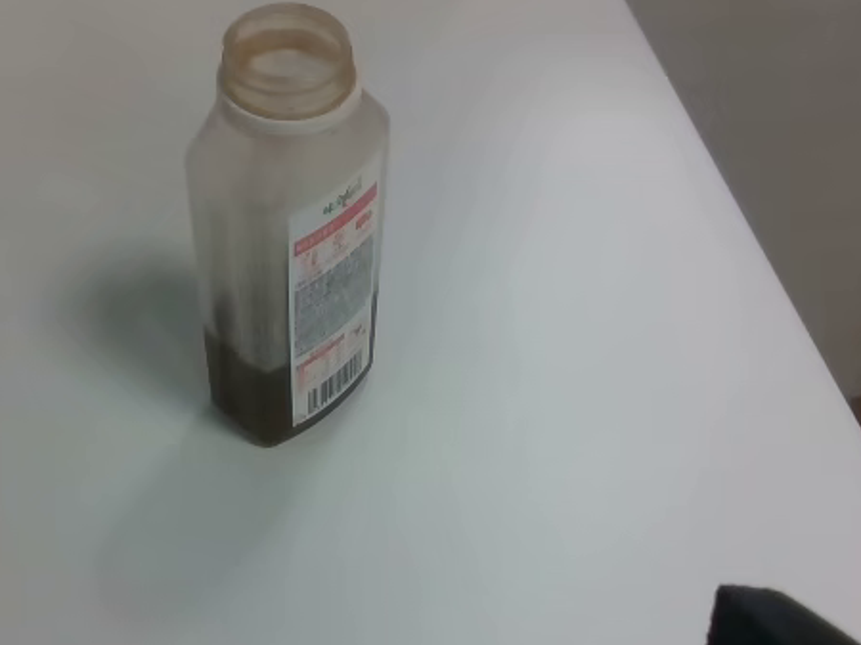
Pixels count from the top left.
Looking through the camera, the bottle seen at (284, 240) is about 33.9 centimeters away.
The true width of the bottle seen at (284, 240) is 6.1 centimeters.
